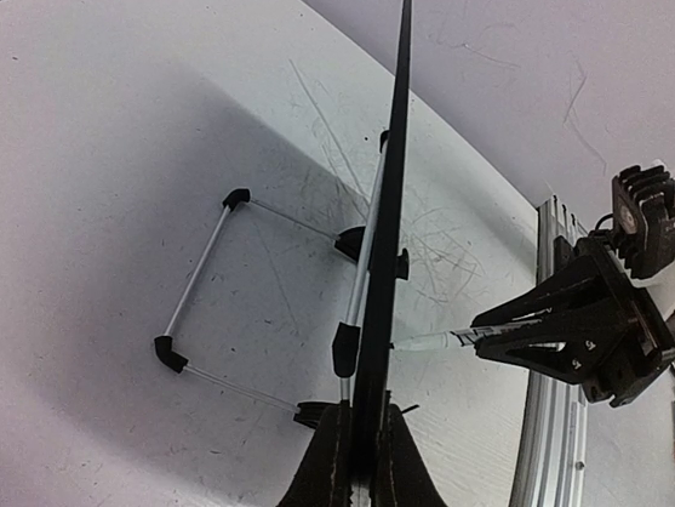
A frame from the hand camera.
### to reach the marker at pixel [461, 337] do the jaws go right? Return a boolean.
True

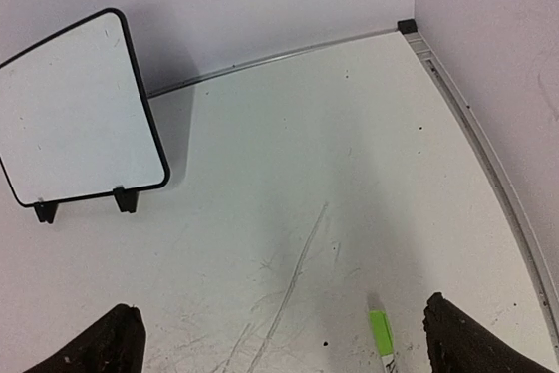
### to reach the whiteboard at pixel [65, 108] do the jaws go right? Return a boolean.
False

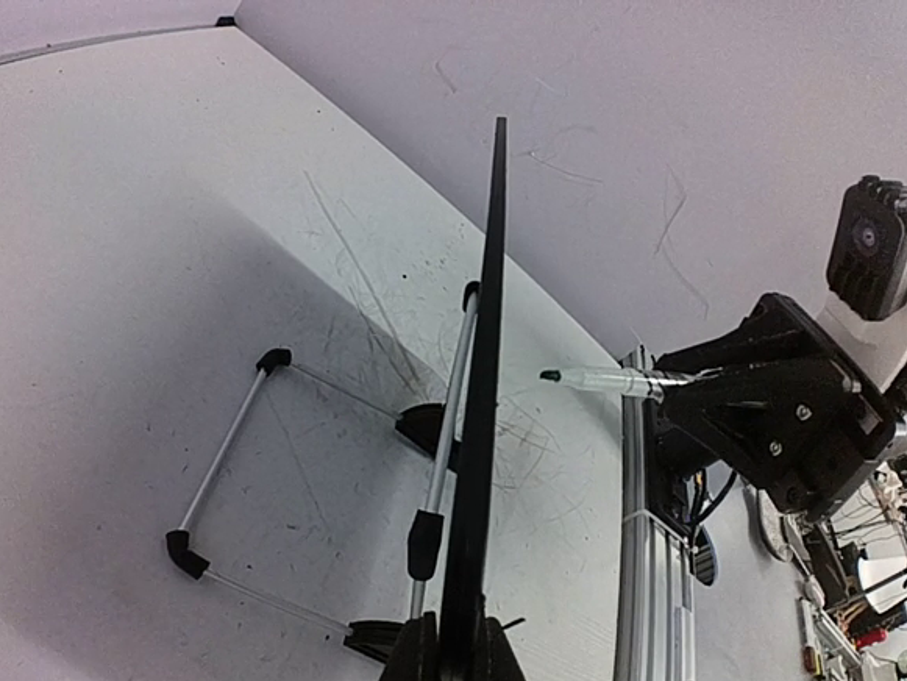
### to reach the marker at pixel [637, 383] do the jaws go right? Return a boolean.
True

